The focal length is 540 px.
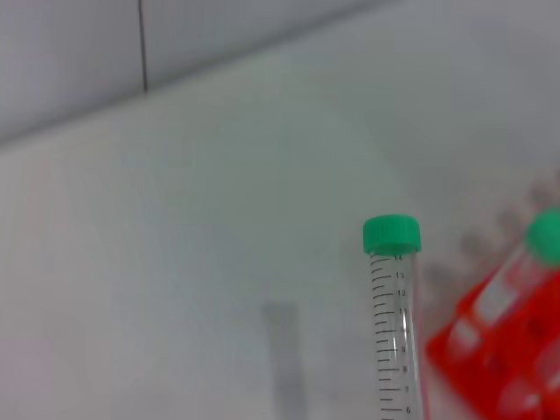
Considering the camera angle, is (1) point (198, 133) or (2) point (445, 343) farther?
(1) point (198, 133)

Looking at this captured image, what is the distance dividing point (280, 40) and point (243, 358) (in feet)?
0.914

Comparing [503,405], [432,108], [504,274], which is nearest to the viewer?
[504,274]

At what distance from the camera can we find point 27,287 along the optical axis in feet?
0.966

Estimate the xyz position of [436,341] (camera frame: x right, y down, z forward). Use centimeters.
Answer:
(8.6, 7.2, 29.8)

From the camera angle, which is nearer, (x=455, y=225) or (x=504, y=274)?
(x=504, y=274)

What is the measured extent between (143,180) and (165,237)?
4.7 centimetres

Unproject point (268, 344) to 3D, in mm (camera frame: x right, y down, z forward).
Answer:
(-6, 74, 296)

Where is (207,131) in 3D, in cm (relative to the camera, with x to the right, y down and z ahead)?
(-5.1, -5.6, 38.3)

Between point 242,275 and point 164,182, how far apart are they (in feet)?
0.273

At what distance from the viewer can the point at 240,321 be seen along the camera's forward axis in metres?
0.302

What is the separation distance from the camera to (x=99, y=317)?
0.291 metres

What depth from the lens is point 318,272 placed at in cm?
32.8

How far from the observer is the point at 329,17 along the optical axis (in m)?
0.474

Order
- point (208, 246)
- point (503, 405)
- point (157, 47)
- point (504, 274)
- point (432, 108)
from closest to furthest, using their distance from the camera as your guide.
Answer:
point (504, 274) < point (503, 405) < point (208, 246) < point (157, 47) < point (432, 108)

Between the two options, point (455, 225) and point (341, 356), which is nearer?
point (341, 356)

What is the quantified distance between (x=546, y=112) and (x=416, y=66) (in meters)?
0.112

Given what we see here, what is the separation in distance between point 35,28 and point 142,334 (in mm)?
186

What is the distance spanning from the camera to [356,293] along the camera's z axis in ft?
1.063

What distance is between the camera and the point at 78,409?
26.2cm

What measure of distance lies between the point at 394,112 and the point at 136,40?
0.651 feet

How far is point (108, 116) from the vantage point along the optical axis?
1.240 feet

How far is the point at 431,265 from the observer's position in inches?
13.53
